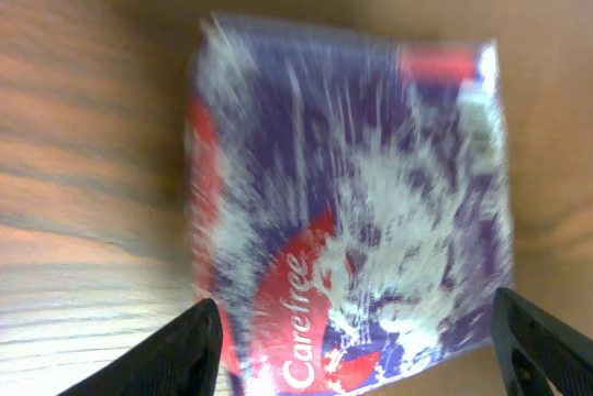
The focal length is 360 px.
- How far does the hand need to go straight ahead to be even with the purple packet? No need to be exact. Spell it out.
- two centimetres
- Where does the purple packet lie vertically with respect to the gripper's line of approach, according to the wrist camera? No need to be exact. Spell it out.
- two centimetres up
